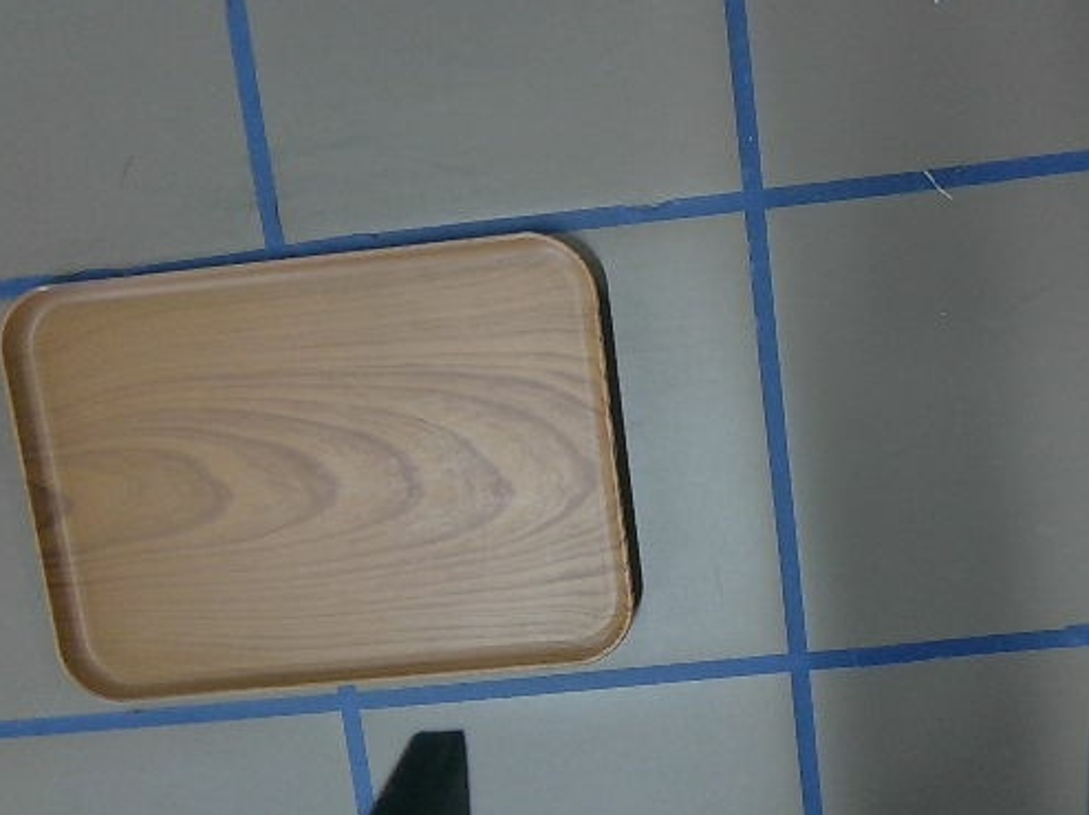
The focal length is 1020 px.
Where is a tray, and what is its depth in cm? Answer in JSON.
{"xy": [314, 470], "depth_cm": 53.1}
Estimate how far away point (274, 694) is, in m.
0.551
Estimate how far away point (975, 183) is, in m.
0.499
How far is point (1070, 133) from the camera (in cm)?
49.4
